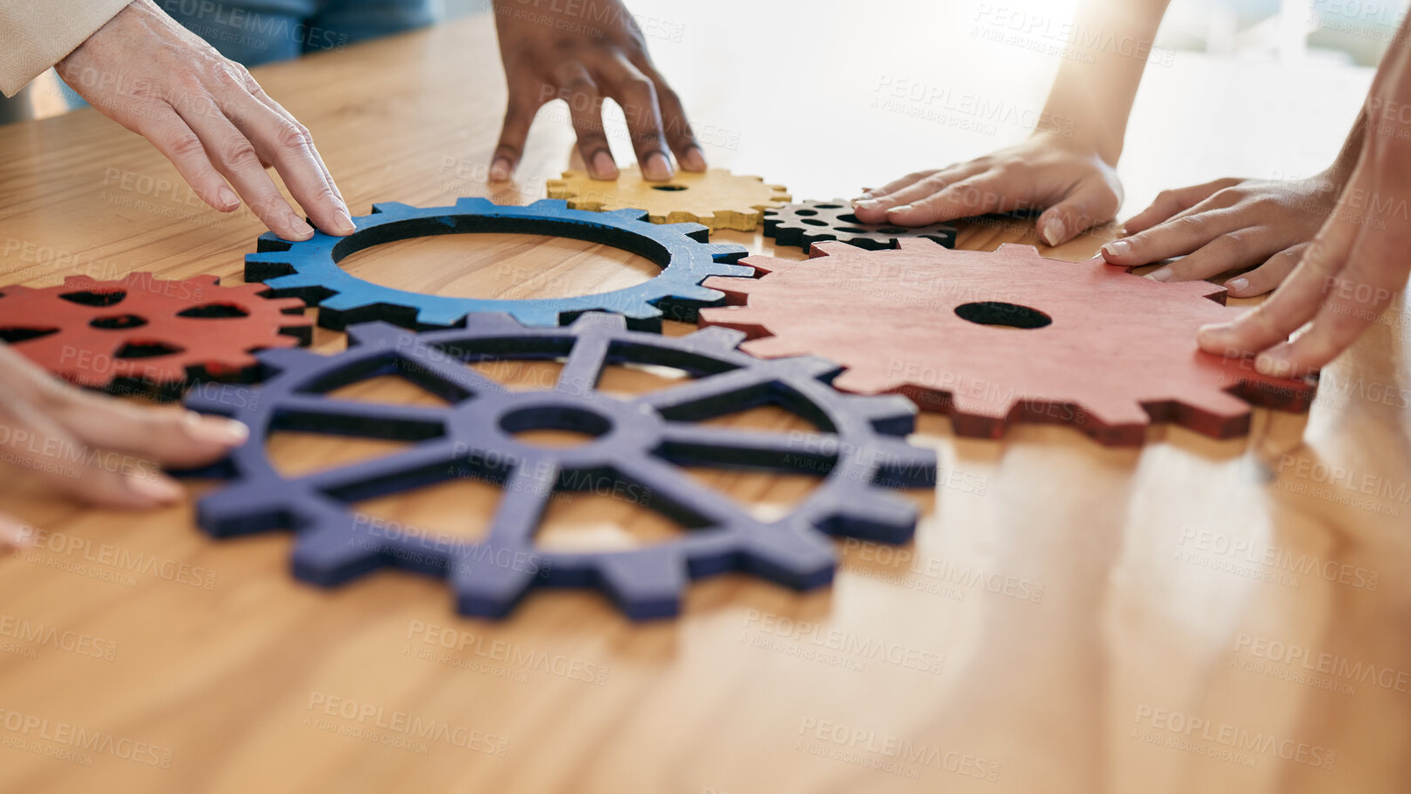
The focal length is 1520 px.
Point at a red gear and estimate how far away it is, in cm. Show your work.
Pixel: (1009, 339)
Edges: (707, 284), (1315, 389)
Size in the image = sqrt((1315 - 707)^2 + (389 - 284)^2) = 617 px
Real size ≈ 28.6 cm
Distance from the camera = focal length * real size / size in the image = 1520 * 28.6 / 617 = 70.5 cm
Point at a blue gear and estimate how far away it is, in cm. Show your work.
Pixel: (543, 470)
Edges: (202, 470), (930, 470)
Size in the image = 930 - 202 = 728 px
Real size ≈ 27.4 cm
Distance from the camera = focal length * real size / size in the image = 1520 * 27.4 / 728 = 57.2 cm
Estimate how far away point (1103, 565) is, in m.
0.549
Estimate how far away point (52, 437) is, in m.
0.537
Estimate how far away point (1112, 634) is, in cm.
51.2
